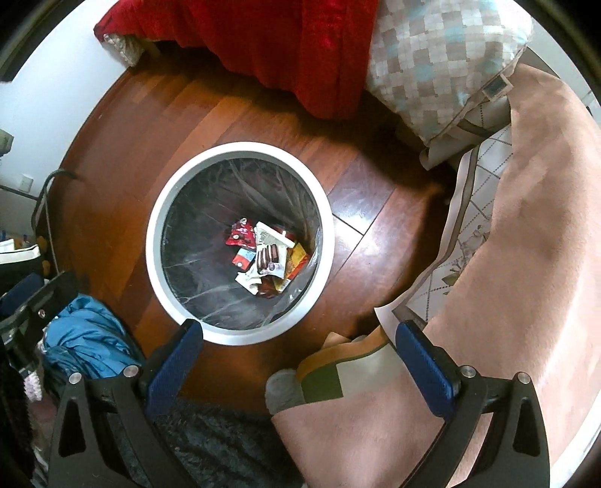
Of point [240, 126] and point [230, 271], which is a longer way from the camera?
Point [240, 126].
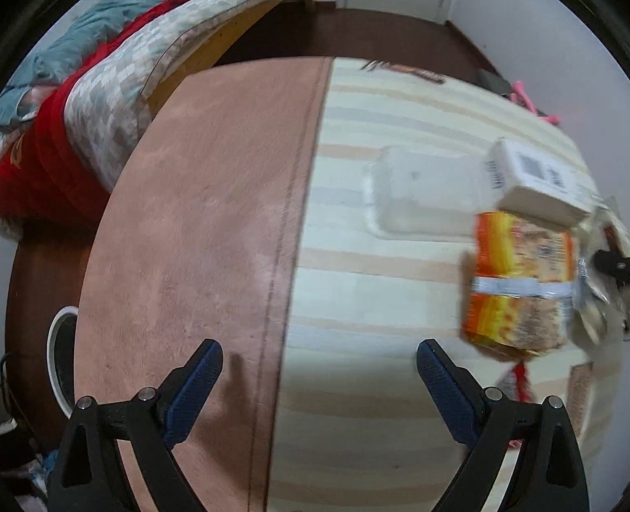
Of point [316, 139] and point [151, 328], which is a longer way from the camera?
Point [316, 139].
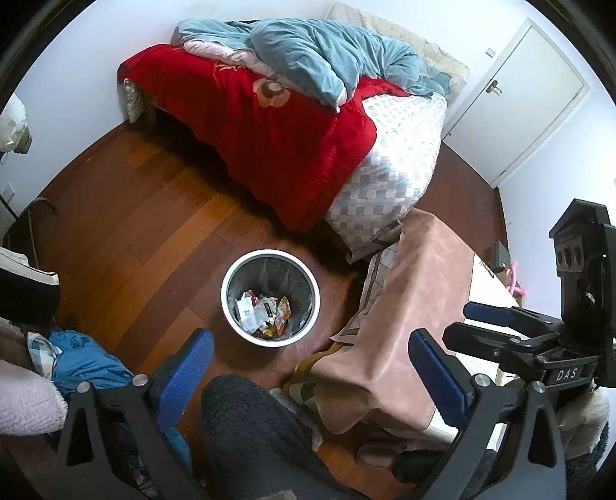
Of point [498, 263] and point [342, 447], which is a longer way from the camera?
Point [498, 263].
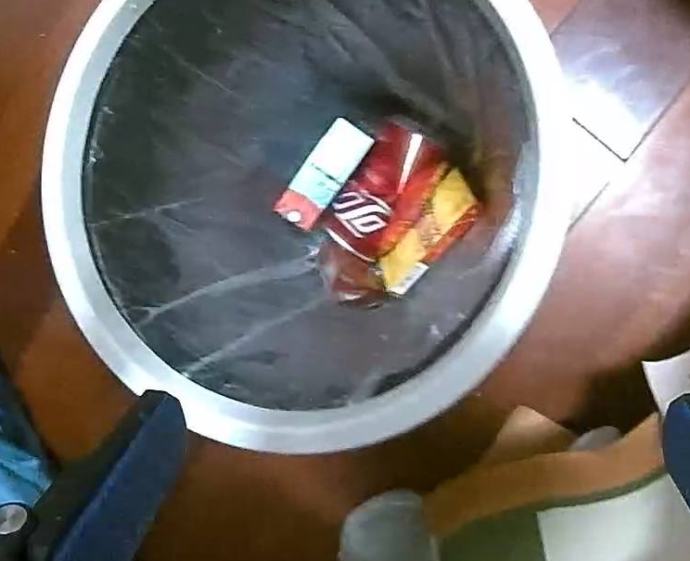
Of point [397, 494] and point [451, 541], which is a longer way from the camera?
Point [397, 494].
